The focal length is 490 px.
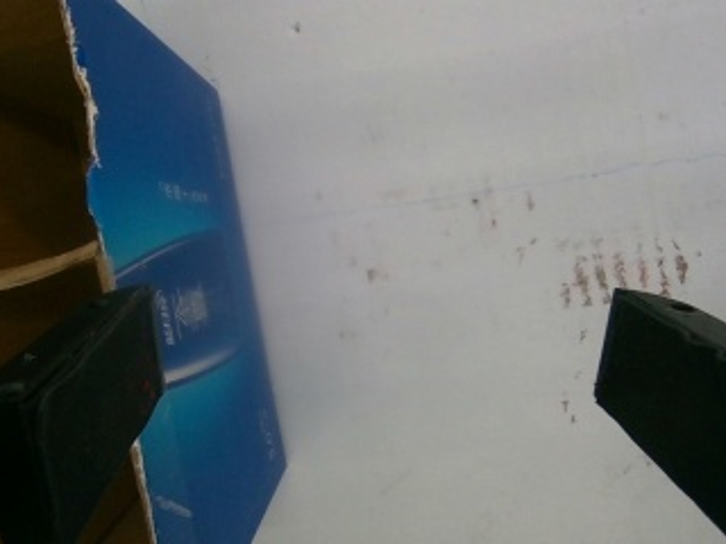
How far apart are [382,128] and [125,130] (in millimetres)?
165

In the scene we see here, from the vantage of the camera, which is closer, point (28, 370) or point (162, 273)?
point (28, 370)

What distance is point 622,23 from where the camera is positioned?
288 millimetres

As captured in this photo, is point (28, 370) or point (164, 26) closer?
point (28, 370)

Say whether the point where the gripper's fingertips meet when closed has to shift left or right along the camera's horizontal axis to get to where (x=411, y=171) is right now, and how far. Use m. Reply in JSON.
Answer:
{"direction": "right", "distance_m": 0.028}

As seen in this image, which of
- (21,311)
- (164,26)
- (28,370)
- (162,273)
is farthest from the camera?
(164,26)

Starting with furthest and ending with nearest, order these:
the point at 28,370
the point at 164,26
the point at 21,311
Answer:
the point at 164,26
the point at 21,311
the point at 28,370

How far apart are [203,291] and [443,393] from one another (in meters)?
0.169

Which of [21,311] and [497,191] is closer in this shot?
[21,311]

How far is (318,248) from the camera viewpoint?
30.9cm

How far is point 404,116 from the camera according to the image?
0.298 metres

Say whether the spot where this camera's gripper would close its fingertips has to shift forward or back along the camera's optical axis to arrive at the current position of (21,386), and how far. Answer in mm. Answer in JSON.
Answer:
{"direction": "back", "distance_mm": 55}

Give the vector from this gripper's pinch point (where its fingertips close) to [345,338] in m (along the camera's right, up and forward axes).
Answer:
(-0.013, -0.035, 0.201)

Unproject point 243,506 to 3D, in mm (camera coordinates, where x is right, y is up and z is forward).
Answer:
(-58, -114, 235)

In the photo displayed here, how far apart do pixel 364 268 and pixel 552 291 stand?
0.114 metres

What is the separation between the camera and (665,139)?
29.4 centimetres

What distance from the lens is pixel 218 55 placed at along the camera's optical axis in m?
0.299

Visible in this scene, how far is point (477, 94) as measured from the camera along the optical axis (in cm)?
29.5

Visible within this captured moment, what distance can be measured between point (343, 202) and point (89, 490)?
9.82 inches

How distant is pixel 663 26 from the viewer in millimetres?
288

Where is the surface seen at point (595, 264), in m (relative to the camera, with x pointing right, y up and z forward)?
(0.138, 0.005, 0.303)

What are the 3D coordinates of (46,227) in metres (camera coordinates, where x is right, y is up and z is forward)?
(-0.177, 0.025, 0.262)

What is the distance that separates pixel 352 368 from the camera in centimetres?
31.7

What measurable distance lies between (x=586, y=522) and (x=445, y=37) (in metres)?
0.313

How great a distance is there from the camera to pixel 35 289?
23.9 centimetres

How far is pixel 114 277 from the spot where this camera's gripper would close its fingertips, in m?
0.088

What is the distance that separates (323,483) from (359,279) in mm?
139
